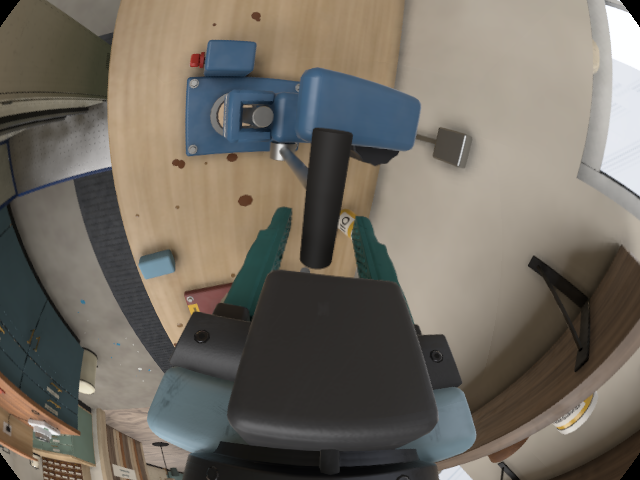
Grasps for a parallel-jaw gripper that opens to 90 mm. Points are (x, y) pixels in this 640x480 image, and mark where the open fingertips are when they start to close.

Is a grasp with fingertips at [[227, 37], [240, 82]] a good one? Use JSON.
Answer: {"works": true}

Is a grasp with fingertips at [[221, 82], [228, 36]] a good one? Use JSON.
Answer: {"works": true}

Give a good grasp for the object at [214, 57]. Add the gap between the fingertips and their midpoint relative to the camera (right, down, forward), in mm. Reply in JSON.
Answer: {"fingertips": [[228, 80], [232, 38]], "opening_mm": 81, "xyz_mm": [-149, -299, 280]}

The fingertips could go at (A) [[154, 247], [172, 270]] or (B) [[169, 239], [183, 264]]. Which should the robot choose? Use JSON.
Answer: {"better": "A", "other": "slips"}

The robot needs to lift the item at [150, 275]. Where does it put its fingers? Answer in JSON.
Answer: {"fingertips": [[156, 243], [170, 275]]}

